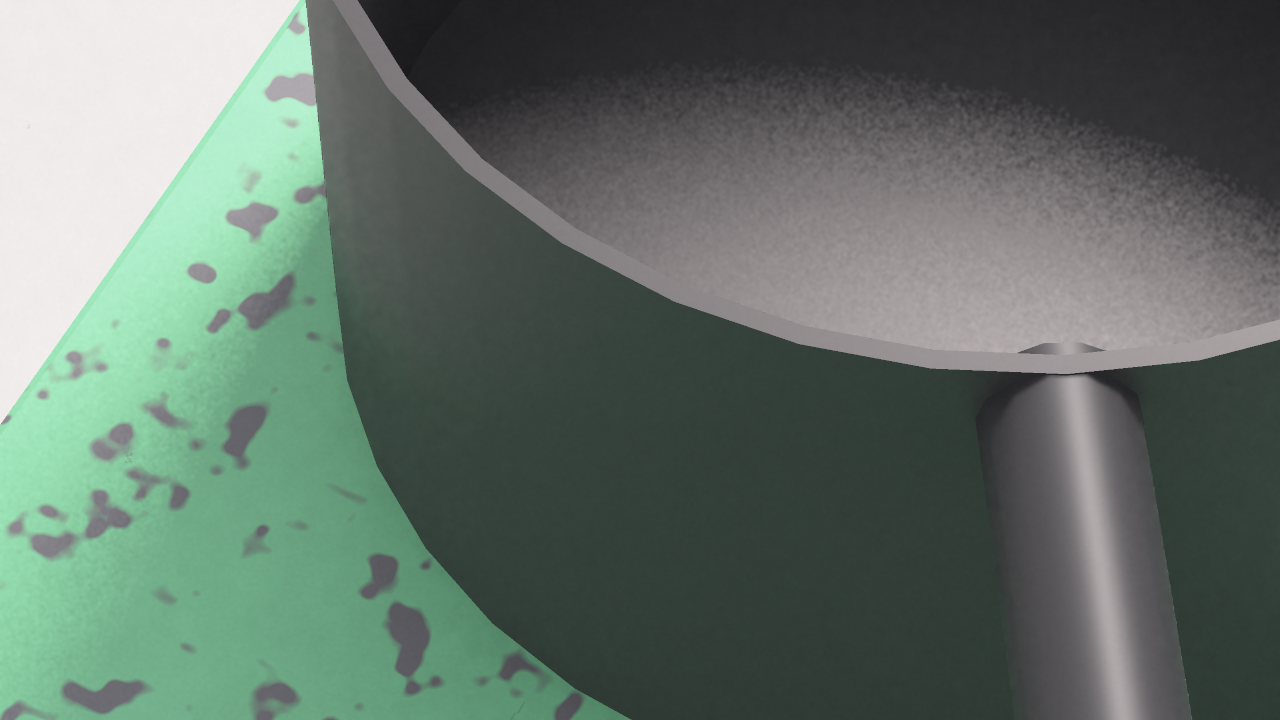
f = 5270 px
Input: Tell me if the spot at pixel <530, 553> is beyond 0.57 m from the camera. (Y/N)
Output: Y.
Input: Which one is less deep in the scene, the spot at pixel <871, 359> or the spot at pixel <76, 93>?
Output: The spot at pixel <871, 359>.
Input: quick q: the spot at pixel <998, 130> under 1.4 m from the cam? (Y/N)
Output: Y.
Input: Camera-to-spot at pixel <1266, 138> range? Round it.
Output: Approximately 0.84 m.
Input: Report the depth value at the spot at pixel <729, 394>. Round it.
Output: Approximately 0.70 m.
